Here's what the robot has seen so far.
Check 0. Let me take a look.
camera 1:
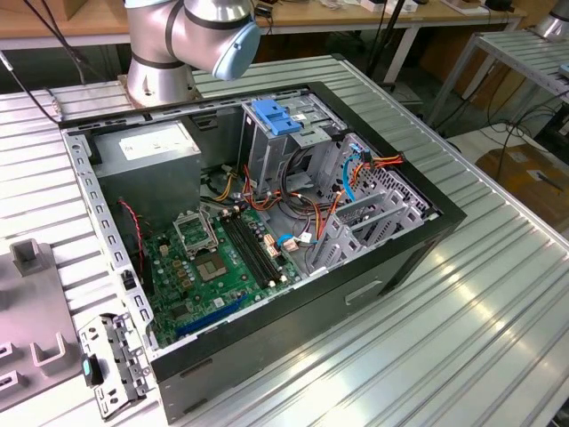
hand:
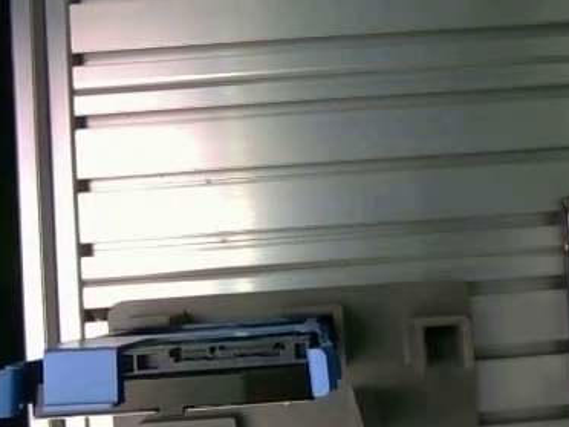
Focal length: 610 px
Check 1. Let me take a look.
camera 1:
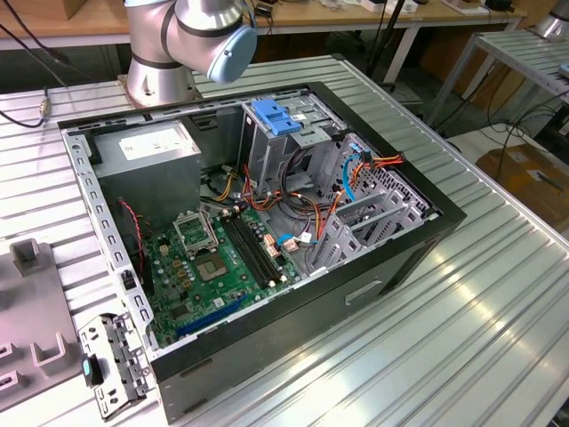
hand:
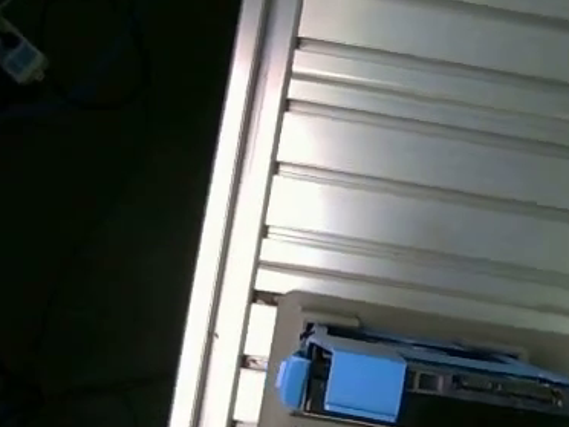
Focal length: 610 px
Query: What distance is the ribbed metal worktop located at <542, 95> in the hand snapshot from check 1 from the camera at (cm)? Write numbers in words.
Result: thirty-seven centimetres
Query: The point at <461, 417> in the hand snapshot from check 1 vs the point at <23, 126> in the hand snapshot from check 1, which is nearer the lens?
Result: the point at <461, 417> in the hand snapshot from check 1
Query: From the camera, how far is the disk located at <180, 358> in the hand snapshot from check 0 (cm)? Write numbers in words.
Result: twenty-two centimetres
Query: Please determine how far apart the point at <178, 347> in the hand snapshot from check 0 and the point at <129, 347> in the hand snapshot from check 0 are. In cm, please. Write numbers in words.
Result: two centimetres
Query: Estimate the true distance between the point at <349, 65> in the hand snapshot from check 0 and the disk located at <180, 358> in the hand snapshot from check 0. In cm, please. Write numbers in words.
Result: twenty-three centimetres
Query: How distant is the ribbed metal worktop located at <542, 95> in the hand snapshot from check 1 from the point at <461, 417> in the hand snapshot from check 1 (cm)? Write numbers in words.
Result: twenty-four centimetres
